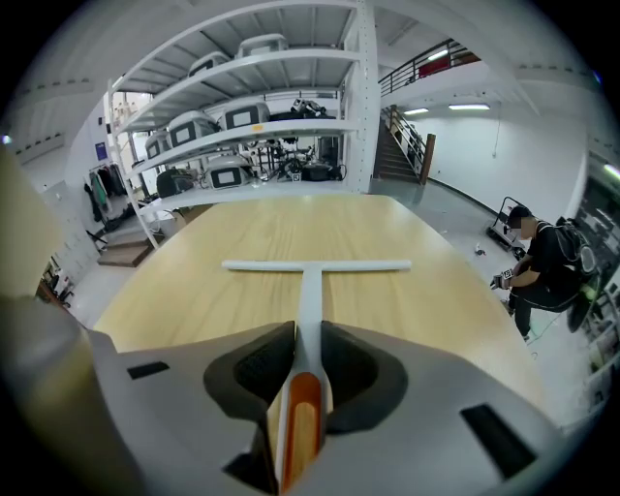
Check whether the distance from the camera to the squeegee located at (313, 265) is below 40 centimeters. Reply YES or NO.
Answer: YES
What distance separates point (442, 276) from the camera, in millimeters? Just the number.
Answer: 154
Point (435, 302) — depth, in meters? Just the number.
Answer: 0.126
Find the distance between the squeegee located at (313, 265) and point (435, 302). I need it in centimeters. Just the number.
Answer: 14.5
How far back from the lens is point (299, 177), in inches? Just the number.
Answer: 41.6
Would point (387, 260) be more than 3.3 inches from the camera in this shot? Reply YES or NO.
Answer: YES
